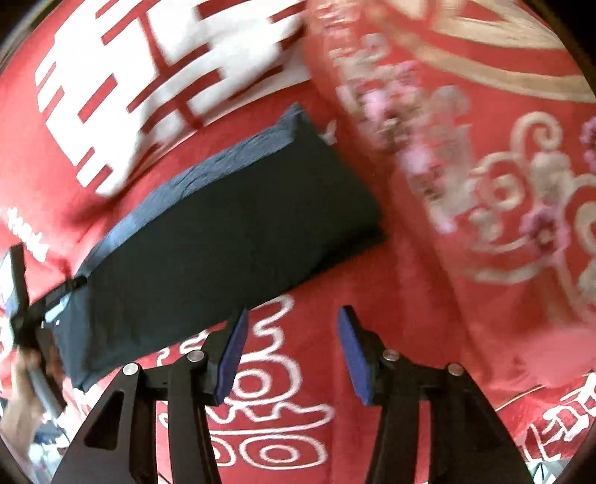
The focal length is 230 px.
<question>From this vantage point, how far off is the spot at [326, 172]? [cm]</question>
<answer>It's 17.7 cm away.</answer>
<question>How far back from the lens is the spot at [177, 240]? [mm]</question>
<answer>The depth is 201 mm.</answer>
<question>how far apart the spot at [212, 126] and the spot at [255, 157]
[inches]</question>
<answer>Estimated: 5.4 in.</answer>
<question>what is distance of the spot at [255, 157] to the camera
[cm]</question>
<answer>The camera is 19.4 cm from the spot at [255, 157].</answer>
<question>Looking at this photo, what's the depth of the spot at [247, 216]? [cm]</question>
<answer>Approximately 18.7 cm.</answer>
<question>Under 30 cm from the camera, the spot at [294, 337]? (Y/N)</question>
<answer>Y</answer>
